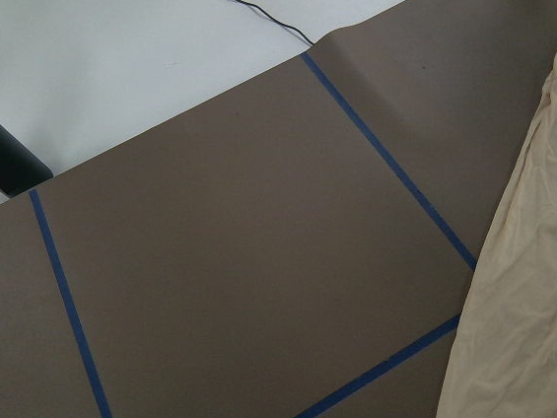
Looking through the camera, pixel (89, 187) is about 0.580 m away.
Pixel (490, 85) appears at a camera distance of 0.577 m.
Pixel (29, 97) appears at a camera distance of 0.804 m.
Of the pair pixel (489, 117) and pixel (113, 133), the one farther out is pixel (113, 133).
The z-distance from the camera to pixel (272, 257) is 0.512 m.
